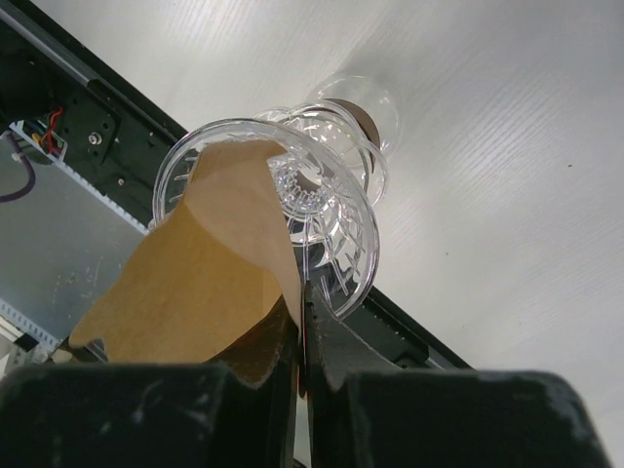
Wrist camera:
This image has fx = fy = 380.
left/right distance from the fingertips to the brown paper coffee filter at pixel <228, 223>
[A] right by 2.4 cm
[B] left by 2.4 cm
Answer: B
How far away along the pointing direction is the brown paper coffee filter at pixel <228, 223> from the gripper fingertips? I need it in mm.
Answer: 6 mm
